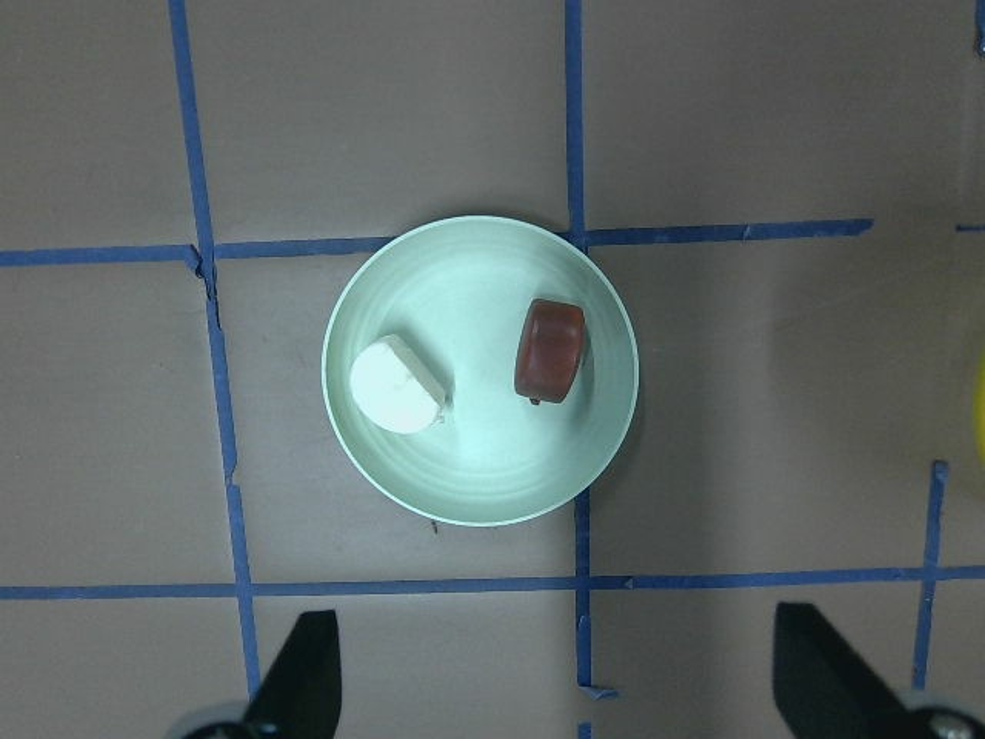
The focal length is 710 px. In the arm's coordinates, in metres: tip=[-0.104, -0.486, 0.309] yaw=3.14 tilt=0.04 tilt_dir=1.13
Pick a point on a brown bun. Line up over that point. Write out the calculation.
Brown bun: pixel (550, 348)
Where the gripper would land: (527, 396)
Gap right in the image ~ 0.013 m
Gap up in the image ~ 0.030 m
Image right, in the arm's axes = (cos(yaw), sin(yaw)) = (cos(3.14), sin(3.14)) = (-1.000, 0.002)
Image up, in the arm's axes = (-sin(yaw), cos(yaw)) = (-0.002, -1.000)
Move = gap right * image right + gap up * image up = 0.013 * (-1.000, 0.002) + 0.030 * (-0.002, -1.000) = (-0.013, -0.030) m
Target = tip + move = (-0.104, -0.486) + (-0.013, -0.030) = (-0.117, -0.516) m
Distance to move = sqrt((-0.013)**2 + (-0.030)**2) = 0.033 m
Already lined up (within 0.02 m)? 0.033 >= 0.02, so no
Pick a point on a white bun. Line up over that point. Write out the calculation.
White bun: pixel (397, 387)
Where the gripper would land: (527, 396)
Gap right in the image ~ -0.080 m
Gap up in the image ~ 0.008 m
Image right, in the arm's axes = (cos(yaw), sin(yaw)) = (cos(3.14), sin(3.14)) = (-1.000, 0.002)
Image up, in the arm's axes = (-sin(yaw), cos(yaw)) = (-0.002, -1.000)
Move = gap right * image right + gap up * image up = -0.080 * (-1.000, 0.002) + 0.008 * (-0.002, -1.000) = (0.080, -0.008) m
Target = tip + move = (-0.104, -0.486) + (0.080, -0.008) = (-0.024, -0.494) m
Distance to move = sqrt(0.080**2 + (-0.008)**2) = 0.080 m
Already lined up (within 0.02 m)? 0.080 >= 0.02, so no
